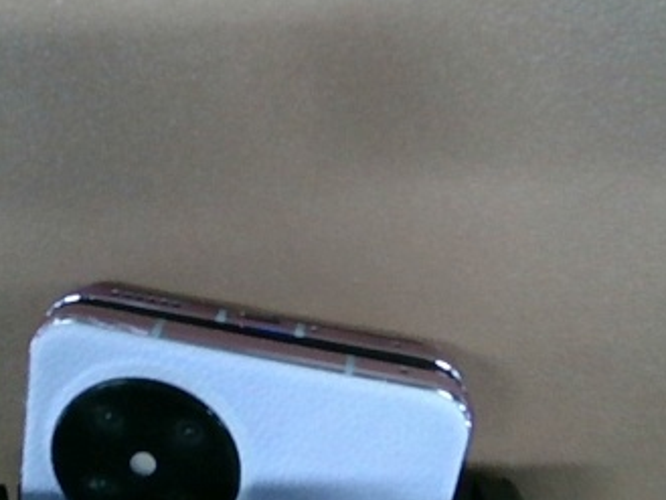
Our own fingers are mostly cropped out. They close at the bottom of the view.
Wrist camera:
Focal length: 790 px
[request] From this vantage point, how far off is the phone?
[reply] 130 mm.
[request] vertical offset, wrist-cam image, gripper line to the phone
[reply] Up 19 mm.
